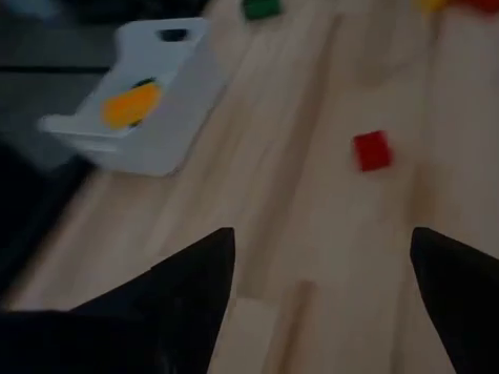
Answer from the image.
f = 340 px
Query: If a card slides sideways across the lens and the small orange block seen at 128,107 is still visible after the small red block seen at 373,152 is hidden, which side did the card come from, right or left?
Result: right
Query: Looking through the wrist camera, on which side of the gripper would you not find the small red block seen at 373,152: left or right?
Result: left
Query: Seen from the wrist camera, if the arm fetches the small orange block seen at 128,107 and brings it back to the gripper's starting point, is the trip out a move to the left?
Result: yes
